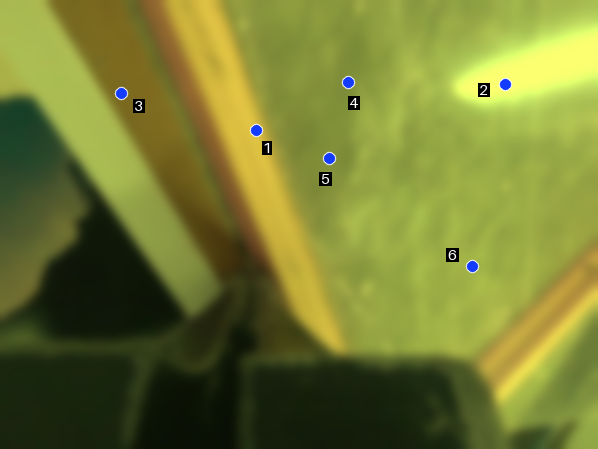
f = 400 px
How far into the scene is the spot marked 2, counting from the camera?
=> Depth: 21.8 cm.
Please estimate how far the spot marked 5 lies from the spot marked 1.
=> They're about 4.4 cm apart.
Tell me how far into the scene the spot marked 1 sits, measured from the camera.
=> Depth: 13.0 cm.
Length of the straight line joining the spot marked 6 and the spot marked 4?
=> They're about 14.4 cm apart.
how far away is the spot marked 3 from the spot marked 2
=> Roughly 19.4 cm in a straight line.
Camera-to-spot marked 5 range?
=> The depth is 16.5 cm.
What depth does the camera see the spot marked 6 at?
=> Its depth is about 24.7 cm.
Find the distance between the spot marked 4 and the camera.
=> Depth: 16.1 cm.
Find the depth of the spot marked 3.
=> The depth is 10.8 cm.
